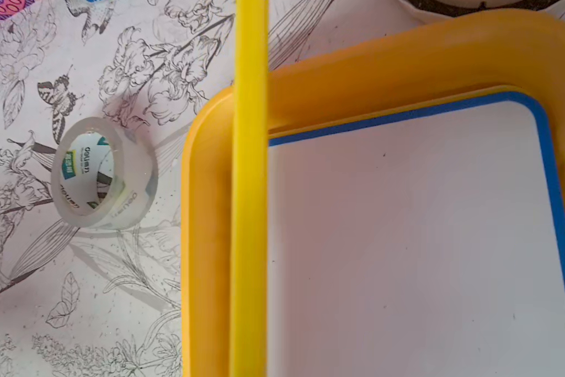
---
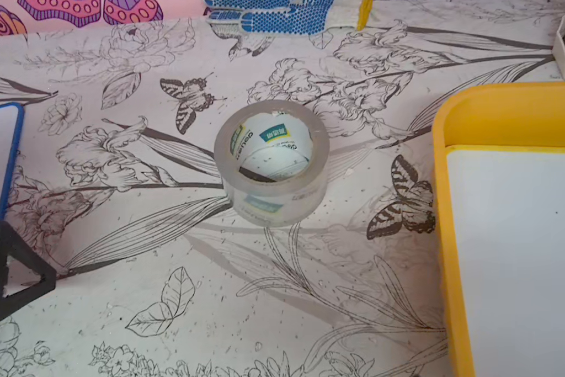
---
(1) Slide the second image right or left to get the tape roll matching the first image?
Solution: left
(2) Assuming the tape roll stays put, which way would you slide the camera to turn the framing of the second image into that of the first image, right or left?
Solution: right
